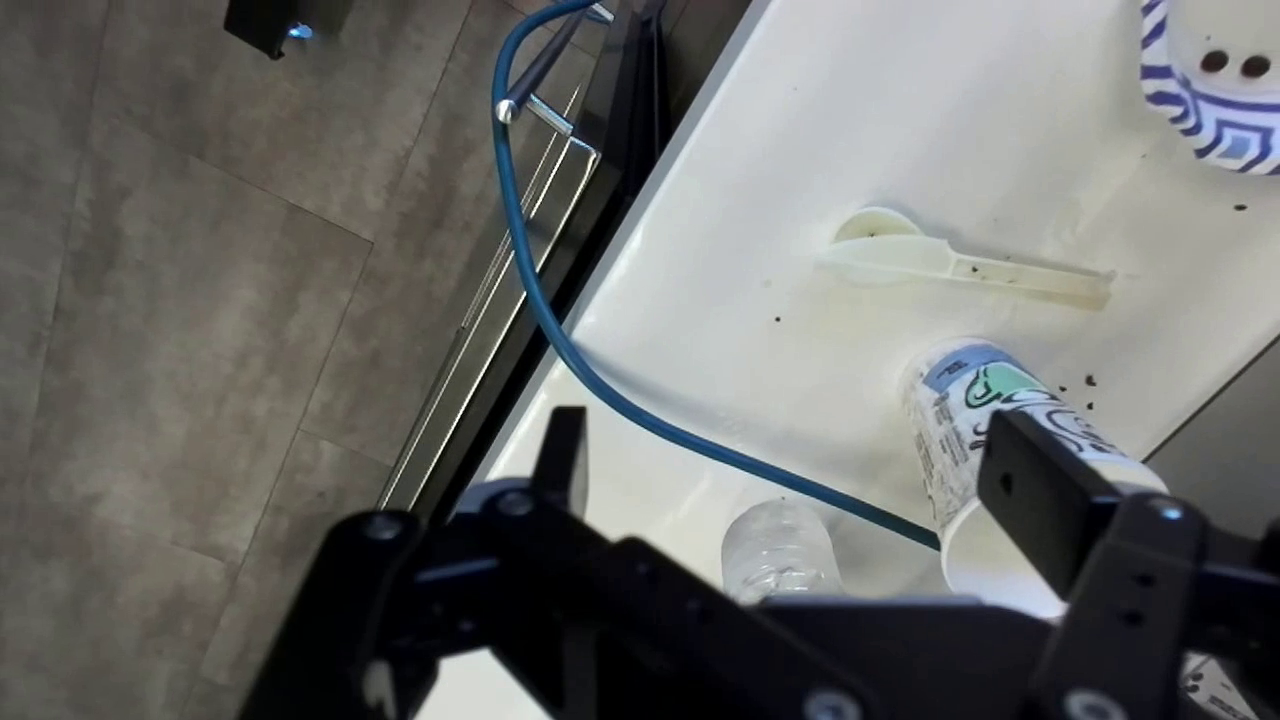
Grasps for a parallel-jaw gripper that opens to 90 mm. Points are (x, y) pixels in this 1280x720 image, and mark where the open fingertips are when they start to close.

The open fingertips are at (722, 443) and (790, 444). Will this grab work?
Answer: No

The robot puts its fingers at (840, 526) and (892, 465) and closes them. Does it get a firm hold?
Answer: No

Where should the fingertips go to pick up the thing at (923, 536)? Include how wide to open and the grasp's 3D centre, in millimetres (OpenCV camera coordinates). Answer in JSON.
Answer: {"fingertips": [[700, 465], [747, 398]], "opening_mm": 50, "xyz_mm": [42, 38, 394]}

